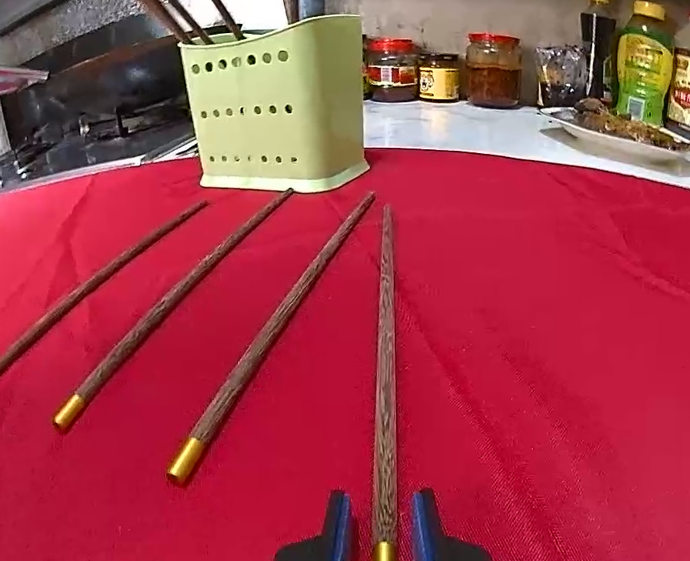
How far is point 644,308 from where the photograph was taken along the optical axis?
204 mm

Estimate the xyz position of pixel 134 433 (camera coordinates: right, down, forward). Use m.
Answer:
(-0.080, 0.053, 0.158)

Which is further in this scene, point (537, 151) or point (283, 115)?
point (537, 151)

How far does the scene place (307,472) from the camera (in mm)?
138

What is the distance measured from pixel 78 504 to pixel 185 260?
172 mm

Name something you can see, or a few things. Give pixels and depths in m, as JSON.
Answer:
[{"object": "white counter", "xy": [451, 125], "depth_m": 0.594}]

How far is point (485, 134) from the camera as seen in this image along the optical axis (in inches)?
21.68

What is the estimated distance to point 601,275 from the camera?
0.23 meters

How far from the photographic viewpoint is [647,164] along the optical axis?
461 millimetres

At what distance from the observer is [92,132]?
737 mm

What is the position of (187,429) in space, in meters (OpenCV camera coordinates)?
(-0.058, 0.051, 0.158)

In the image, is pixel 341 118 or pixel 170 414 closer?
pixel 170 414

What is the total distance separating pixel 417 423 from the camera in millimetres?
153

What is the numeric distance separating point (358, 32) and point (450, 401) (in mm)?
300

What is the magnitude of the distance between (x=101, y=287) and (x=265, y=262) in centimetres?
10.5

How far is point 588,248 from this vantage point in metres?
0.26

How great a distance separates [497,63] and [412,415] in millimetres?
708

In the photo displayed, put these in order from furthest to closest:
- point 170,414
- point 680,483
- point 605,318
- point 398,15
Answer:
point 398,15 → point 605,318 → point 170,414 → point 680,483
